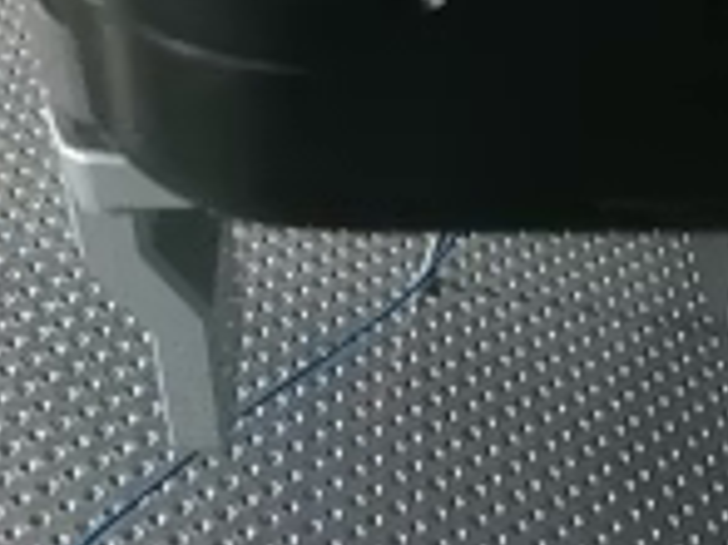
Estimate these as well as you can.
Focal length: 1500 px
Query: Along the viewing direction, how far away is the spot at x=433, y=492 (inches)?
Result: It's 28.1 in away.
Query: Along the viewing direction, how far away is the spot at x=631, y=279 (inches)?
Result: Around 35.2 in.
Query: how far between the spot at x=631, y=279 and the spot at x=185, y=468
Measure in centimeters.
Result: 32.6 cm or so.
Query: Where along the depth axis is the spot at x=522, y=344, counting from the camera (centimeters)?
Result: Its depth is about 82.1 cm.
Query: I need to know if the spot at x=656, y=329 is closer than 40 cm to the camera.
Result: nope
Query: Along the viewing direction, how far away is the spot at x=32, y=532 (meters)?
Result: I'd say 0.641 m.
